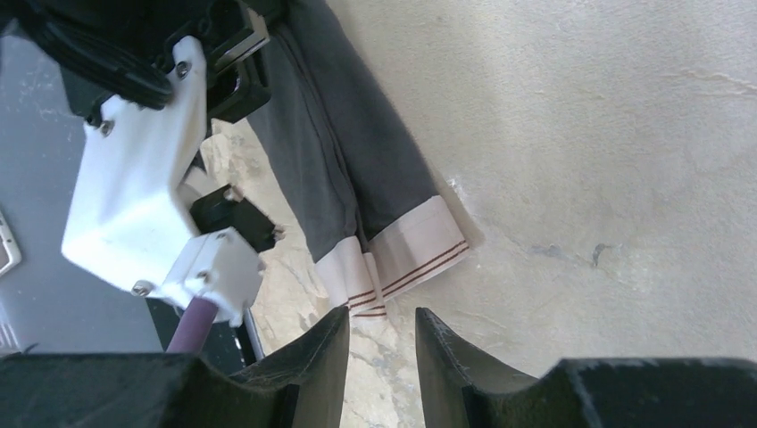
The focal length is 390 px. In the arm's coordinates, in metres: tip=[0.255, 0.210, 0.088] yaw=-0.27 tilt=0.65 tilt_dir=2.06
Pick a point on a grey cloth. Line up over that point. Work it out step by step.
Grey cloth: pixel (348, 165)
Going straight down, the gripper lands at: (445, 249)
Offset right in the image ≈ -0.060 m
Offset up in the image ≈ 0.043 m
Image right, in the arm's axes = (cos(yaw), sin(yaw)) = (cos(-0.27), sin(-0.27)) = (0.964, -0.267)
Image up, in the arm's axes = (-sin(yaw), cos(yaw)) = (0.267, 0.964)
Move = offset right × image right + offset up × image up = -0.060 × (0.964, -0.267) + 0.043 × (0.267, 0.964) = (-0.046, 0.057) m
New position = tip + move = (0.255, 0.210) + (-0.046, 0.057) = (0.209, 0.267) m
Length of the move = √((-0.046)² + 0.057²) = 0.073 m
Lined up already (within 0.02 m)? 0.073 ≥ 0.02, so no
